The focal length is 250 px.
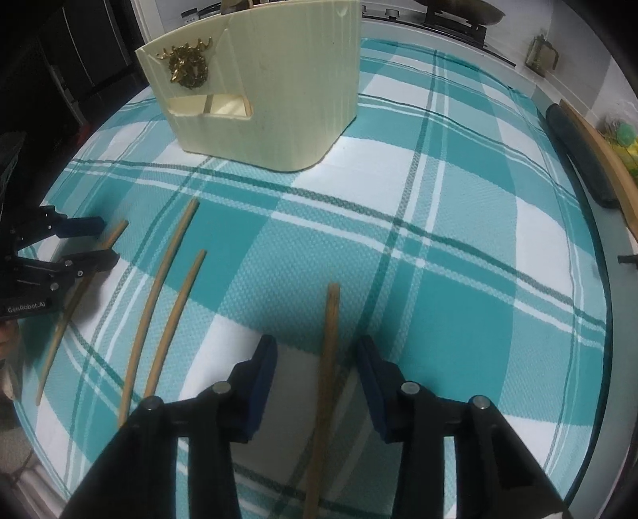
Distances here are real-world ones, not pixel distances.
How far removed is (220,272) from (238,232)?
2.9 centimetres

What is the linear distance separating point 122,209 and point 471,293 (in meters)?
0.293

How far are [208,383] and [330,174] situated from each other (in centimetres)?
15.8

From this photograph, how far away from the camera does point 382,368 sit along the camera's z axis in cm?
9.2

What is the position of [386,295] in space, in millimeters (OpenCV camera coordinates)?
(39, 11, 131)

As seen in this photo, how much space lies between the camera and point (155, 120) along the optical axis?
23.9 centimetres

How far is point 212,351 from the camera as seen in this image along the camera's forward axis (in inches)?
4.87

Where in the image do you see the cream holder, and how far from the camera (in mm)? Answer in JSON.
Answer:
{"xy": [278, 100], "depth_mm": 114}

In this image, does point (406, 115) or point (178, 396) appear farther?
point (406, 115)

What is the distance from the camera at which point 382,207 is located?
154mm

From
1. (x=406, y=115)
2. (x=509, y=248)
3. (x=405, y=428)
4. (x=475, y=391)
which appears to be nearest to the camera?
(x=405, y=428)

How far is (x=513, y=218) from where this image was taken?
0.482ft

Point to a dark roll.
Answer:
[577,151]

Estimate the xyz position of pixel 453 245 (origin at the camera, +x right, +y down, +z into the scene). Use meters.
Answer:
(0.091, -0.020, 0.141)

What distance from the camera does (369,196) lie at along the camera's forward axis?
158 millimetres

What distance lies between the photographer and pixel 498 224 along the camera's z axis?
14.5cm

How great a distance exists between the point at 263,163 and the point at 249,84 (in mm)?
67

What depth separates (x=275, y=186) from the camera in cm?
16.6

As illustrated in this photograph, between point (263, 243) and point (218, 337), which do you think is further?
point (263, 243)
